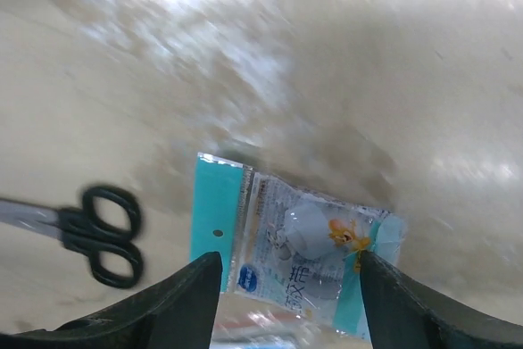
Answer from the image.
The side offset from the fingertips to the sachet at pixel (299, 258) works out to 4 millimeters right.
Seen from the camera, the sachet at pixel (299, 258) lies at a depth of 153 millimeters.
